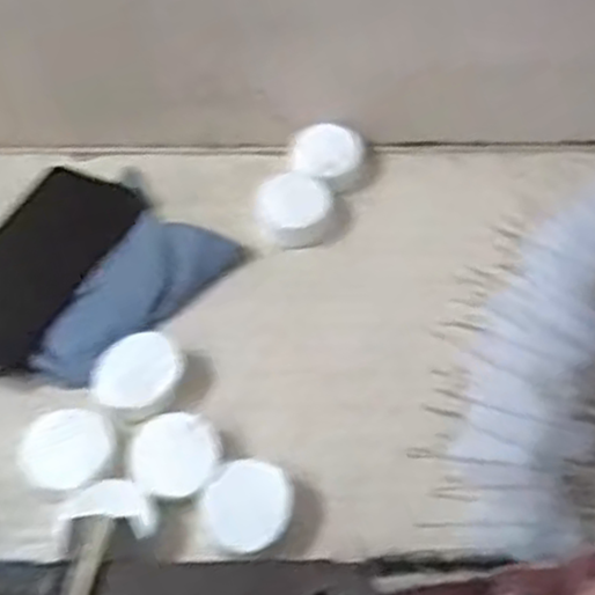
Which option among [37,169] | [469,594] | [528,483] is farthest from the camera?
[37,169]

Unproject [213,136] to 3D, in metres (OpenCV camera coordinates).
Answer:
(-0.060, -0.116, 0.627)

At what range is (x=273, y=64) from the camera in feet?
1.964

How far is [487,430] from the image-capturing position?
1.528ft

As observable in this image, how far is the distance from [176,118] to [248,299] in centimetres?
14.6

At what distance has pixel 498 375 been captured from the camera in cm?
47.7

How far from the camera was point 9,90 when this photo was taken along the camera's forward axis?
1.970 feet

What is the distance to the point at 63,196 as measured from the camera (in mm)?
609

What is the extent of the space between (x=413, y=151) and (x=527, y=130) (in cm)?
8.1

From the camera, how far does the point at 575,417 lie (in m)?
0.477

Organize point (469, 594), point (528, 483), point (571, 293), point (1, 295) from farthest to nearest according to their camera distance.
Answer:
point (1, 295) → point (571, 293) → point (528, 483) → point (469, 594)

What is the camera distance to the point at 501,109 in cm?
60.9

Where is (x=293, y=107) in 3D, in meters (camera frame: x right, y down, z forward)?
(-0.003, -0.136, 0.624)

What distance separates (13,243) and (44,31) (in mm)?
139

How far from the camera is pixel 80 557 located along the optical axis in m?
0.315

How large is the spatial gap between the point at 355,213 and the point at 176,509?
0.239 meters

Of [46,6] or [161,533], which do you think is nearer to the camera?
[161,533]

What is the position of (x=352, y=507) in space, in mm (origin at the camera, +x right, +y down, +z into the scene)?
(30, 114, 486)

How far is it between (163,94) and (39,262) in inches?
5.57

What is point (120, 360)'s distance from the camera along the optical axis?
1.716 feet

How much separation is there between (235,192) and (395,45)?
15.1 cm

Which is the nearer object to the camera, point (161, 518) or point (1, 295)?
point (161, 518)

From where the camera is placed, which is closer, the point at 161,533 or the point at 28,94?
the point at 161,533
